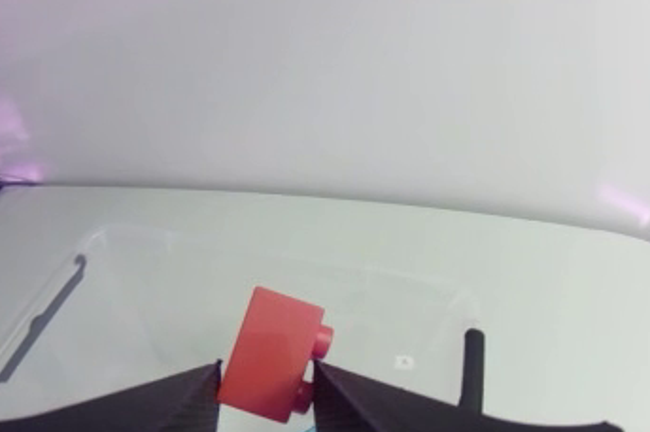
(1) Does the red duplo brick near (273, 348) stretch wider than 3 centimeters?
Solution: No.
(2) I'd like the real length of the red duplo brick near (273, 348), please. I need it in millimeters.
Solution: 33 millimeters.
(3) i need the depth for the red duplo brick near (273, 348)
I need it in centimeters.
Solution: 11.1 centimeters.
